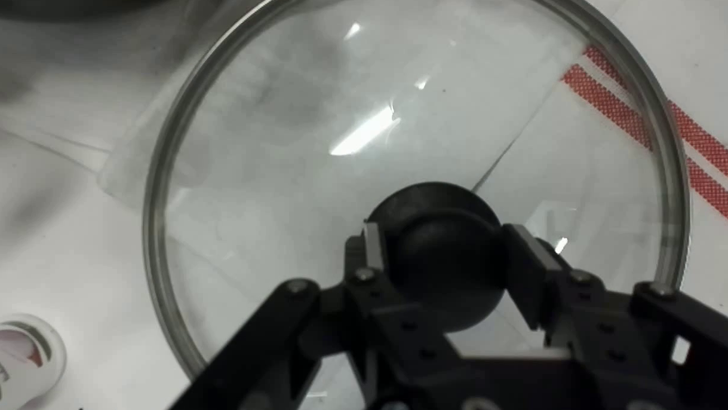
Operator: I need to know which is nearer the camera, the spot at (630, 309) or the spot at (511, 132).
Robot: The spot at (630, 309).
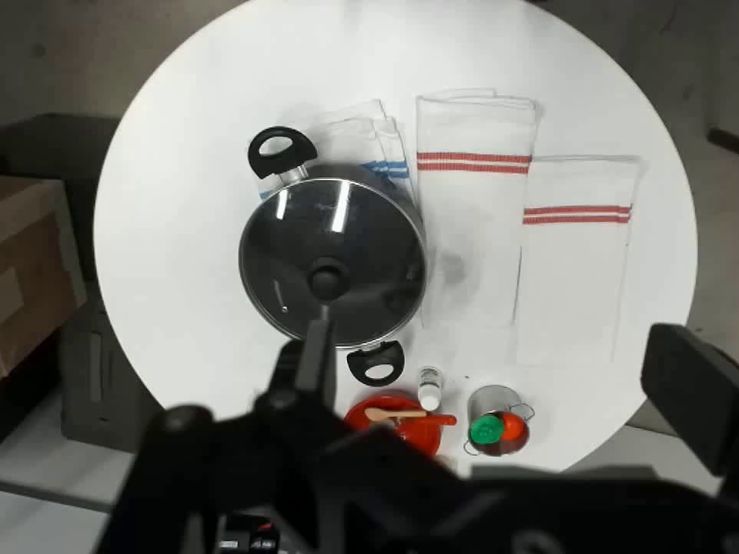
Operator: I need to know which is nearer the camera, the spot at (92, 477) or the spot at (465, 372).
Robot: The spot at (465, 372).
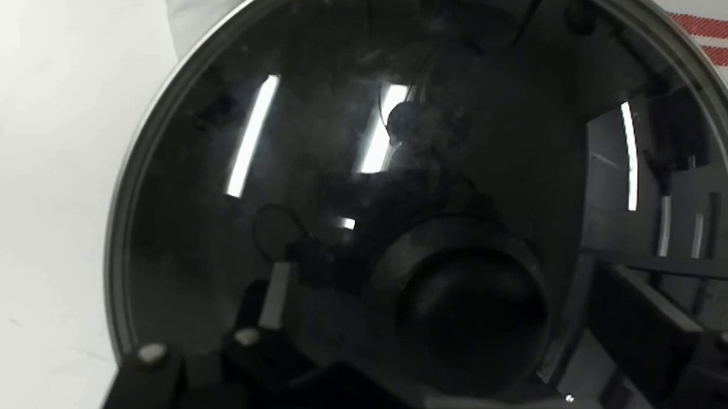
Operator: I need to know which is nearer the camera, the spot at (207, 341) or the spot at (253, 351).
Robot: The spot at (253, 351).
